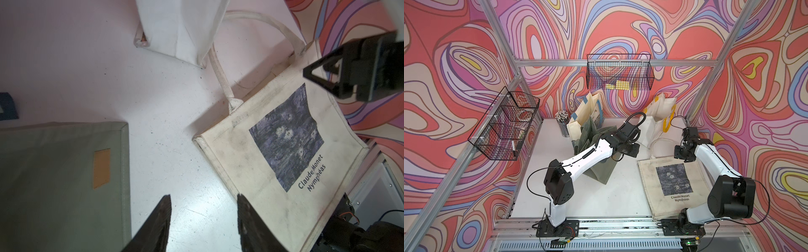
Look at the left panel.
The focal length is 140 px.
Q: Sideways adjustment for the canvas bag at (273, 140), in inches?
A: 6 inches right to line up with the canvas bag at (273, 140).
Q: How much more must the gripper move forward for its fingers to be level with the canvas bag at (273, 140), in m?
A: About 0.20 meters along the axis.
